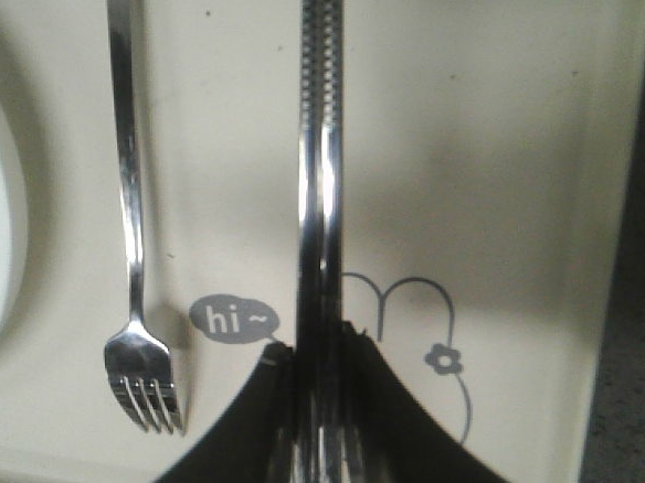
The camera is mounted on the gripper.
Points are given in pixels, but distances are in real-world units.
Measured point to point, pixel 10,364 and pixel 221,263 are 4 inches apart.
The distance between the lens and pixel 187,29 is 7 inches.
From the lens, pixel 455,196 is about 7 inches away.
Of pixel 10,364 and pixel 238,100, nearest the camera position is pixel 238,100.
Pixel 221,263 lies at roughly 7 inches from the camera.
